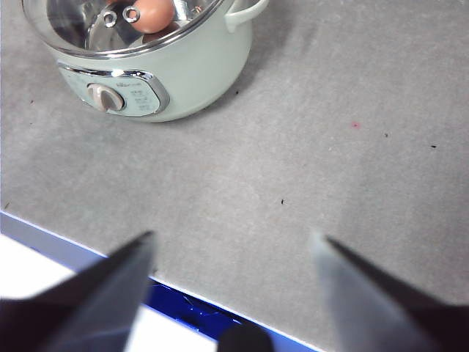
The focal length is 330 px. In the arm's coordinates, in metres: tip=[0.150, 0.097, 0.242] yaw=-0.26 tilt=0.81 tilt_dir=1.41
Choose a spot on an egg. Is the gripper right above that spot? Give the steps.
Egg: pixel (152, 12)
Spot straight below the gripper: (262, 294)
Offset right in the picture ≈ -0.117 m
Offset up in the picture ≈ 0.298 m
Picture right, in the arm's axes = (cos(yaw), sin(yaw)) = (cos(-0.26), sin(-0.26)) = (0.966, -0.257)
Picture up, in the arm's axes = (-sin(yaw), cos(yaw)) = (0.257, 0.966)
Move = offset right * picture right + offset up * picture up = -0.117 * (0.966, -0.257) + 0.298 * (0.257, 0.966) = (-0.036, 0.318) m
Goal = tip + move = (0.150, 0.097) + (-0.036, 0.318) = (0.114, 0.415) m
Distance to move = sqrt((-0.036)^2 + 0.318^2) = 0.320 m
Lined up (within 0.02 m)? 0.320 >= 0.02, so no
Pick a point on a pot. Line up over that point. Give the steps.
Pot: pixel (190, 72)
Spot straight below the gripper: (262, 294)
Offset right in the picture ≈ -0.069 m
Offset up in the picture ≈ 0.217 m
Picture right, in the arm's axes = (cos(yaw), sin(yaw)) = (cos(-0.26), sin(-0.26)) = (0.966, -0.257)
Picture up, in the arm's axes = (-sin(yaw), cos(yaw)) = (0.257, 0.966)
Move = offset right * picture right + offset up * picture up = -0.069 * (0.966, -0.257) + 0.217 * (0.257, 0.966) = (-0.011, 0.227) m
Goal = tip + move = (0.150, 0.097) + (-0.011, 0.227) = (0.139, 0.324) m
Distance to move = sqrt((-0.011)^2 + 0.227^2) = 0.227 m
Lined up to begin with (within 0.02 m)? 0.227 >= 0.02, so no
